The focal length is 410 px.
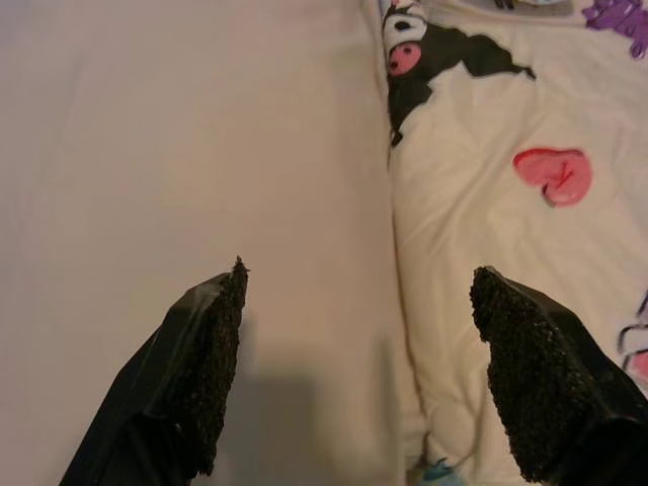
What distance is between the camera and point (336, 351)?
0.204 m

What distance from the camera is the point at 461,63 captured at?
17.65 inches

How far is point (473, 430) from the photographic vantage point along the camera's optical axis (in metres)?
0.279

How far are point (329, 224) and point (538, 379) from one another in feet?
0.537

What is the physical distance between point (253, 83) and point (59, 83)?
0.376 ft

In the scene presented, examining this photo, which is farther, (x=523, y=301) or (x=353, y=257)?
(x=353, y=257)

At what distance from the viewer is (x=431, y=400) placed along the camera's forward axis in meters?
0.299

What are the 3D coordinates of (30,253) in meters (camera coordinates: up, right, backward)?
(-0.009, -0.144, -0.201)

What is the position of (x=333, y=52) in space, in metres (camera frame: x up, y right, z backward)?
(0.143, 0.007, -0.320)

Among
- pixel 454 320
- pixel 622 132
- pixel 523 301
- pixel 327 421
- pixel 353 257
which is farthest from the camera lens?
pixel 622 132

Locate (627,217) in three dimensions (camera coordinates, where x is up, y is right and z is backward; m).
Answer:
(0.016, 0.263, -0.356)

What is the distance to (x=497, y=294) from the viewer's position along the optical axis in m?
0.101

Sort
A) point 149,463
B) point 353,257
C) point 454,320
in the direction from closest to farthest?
point 149,463 → point 353,257 → point 454,320

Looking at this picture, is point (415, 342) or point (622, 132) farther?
point (622, 132)

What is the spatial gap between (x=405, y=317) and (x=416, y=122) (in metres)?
0.197

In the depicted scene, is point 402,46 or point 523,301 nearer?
point 523,301

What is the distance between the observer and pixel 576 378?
0.071 meters

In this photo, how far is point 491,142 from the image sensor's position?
39.6 cm

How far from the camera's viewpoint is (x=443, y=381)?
295 millimetres

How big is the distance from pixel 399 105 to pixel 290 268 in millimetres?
281

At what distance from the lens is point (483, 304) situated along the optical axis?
11.0 centimetres

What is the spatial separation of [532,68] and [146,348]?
0.512m

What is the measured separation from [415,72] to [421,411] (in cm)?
33.8
